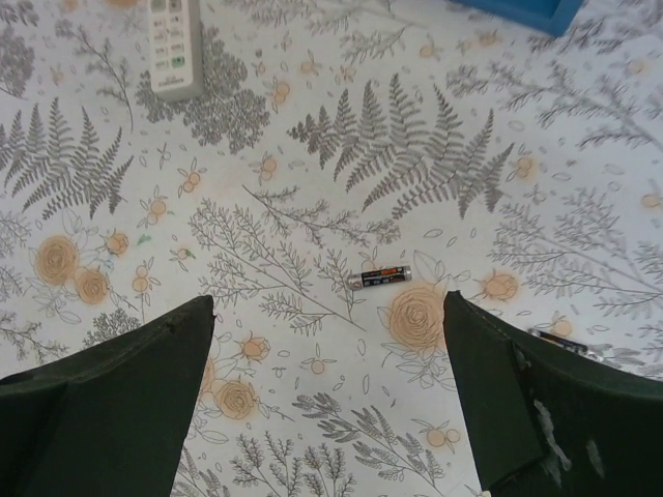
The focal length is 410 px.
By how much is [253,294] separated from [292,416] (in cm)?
8.9

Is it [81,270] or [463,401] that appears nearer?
[463,401]

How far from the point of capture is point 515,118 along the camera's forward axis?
10.75 inches

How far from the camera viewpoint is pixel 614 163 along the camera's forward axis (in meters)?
0.259

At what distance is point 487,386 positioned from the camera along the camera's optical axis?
0.353 ft

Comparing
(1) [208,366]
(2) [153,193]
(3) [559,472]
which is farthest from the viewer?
(2) [153,193]

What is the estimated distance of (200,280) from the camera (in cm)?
30.2

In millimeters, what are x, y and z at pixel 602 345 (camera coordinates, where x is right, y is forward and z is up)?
(168, 249, -57)

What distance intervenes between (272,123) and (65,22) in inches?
8.61

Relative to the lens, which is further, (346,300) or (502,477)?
(346,300)

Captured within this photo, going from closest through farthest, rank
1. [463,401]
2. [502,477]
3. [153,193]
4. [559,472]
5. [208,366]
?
[559,472] < [502,477] < [463,401] < [208,366] < [153,193]

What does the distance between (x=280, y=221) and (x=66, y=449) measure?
0.235 meters

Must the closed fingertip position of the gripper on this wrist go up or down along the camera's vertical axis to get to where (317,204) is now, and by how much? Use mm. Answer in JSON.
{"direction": "up", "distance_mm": 54}

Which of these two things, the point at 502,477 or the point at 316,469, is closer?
the point at 502,477

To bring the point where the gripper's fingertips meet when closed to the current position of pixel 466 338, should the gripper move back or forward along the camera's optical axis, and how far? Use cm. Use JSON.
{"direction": "back", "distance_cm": 2.5}

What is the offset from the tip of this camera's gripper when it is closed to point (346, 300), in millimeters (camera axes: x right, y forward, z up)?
(11, 132, -14)

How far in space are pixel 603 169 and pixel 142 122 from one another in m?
0.338

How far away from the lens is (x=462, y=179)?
275 millimetres

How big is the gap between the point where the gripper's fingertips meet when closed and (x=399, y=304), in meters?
0.134

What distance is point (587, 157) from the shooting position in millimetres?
262

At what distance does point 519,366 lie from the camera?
9.0 centimetres

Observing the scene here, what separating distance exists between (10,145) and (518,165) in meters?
0.410

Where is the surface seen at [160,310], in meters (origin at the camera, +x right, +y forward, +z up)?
(-0.129, 0.306, -0.043)

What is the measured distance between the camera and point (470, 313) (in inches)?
4.84

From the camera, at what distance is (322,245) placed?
288mm

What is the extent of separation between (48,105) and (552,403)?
42.0cm

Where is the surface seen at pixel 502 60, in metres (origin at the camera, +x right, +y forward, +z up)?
(0.118, 0.278, 0.133)
